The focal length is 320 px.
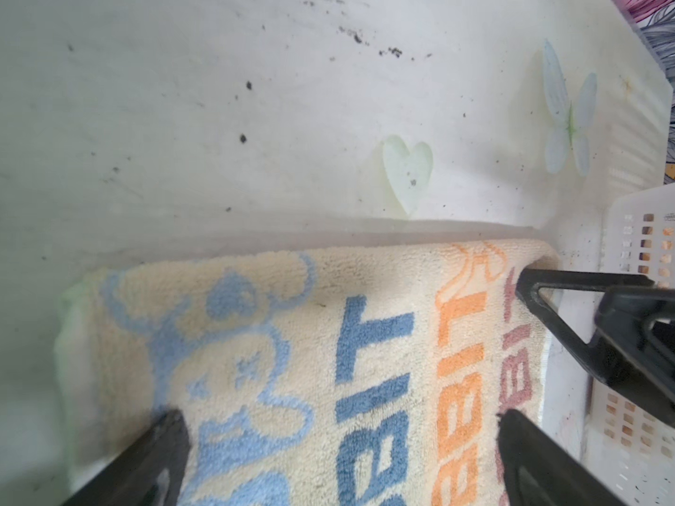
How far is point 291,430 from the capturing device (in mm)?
114

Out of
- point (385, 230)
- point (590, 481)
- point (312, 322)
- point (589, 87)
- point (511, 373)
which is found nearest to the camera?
point (590, 481)

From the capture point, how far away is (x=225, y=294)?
9.8 cm

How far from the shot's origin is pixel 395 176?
14.3cm

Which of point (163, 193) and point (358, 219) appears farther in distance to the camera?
point (358, 219)

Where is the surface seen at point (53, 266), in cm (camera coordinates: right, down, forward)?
(-7.0, 0.3, 8.0)

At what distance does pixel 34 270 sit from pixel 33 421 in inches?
1.38

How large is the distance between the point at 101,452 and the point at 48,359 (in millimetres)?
26

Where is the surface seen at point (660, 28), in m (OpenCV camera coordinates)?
(0.396, -0.257, 0.377)

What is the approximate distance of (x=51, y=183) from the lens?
79mm

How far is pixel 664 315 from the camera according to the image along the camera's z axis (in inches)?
4.21

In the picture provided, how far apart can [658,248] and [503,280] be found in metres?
0.181

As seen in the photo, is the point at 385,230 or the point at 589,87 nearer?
the point at 385,230

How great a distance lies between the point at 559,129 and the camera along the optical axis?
0.234 metres

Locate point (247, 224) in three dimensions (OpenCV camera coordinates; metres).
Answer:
(-0.030, -0.009, 0.107)

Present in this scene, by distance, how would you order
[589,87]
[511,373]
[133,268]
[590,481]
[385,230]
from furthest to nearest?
[589,87]
[511,373]
[385,230]
[133,268]
[590,481]

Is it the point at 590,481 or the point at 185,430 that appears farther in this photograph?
the point at 185,430

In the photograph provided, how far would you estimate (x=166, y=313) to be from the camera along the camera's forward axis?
89 millimetres

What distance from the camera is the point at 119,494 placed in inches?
2.73

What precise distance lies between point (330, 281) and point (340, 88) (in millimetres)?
69

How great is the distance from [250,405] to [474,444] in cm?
14.5

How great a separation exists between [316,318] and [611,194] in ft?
1.157

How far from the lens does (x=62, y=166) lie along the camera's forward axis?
80mm
